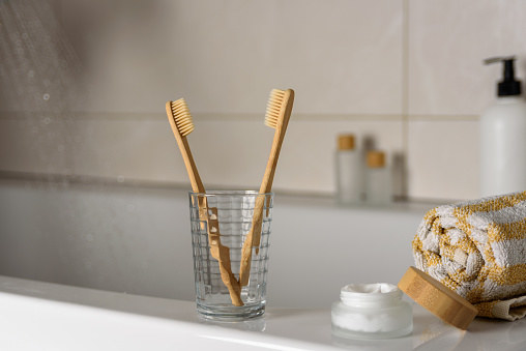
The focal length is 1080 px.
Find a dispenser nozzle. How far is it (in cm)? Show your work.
Position in the image: (506, 76)
Opposite edges: (500, 57), (513, 94)
Size in pixels = sqrt((513 - 500)^2 + (94 - 57)^2) = 39 px
True size: about 5.4 cm
Depth = focal length * true size / size in pixels = 1080 * 5.4 / 39 = 149.5 cm
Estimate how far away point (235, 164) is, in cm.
192.3
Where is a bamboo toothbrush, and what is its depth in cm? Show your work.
Position in the image: (197, 185)
Opposite edges: (172, 103), (236, 303)
Size in pixels = sqrt((236 - 172)^2 + (303 - 103)^2) = 210 px
True size: about 19.3 cm
Depth = focal length * true size / size in pixels = 1080 * 19.3 / 210 = 99.3 cm
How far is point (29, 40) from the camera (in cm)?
228.8
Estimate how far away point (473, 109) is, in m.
1.60
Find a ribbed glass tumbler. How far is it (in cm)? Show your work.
Position in the image: (228, 252)
Opposite edges: (230, 191), (230, 319)
Size in pixels = 319 - 191 = 128 px
True size: about 11.5 cm
Depth = focal length * true size / size in pixels = 1080 * 11.5 / 128 = 97.0 cm
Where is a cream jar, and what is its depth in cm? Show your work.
Position in the image: (371, 312)
Opposite edges: (331, 312), (412, 313)
Size in pixels = sqrt((412 - 331)^2 + (313 - 312)^2) = 81 px
True size: about 6.6 cm
Depth = focal length * true size / size in pixels = 1080 * 6.6 / 81 = 88.0 cm
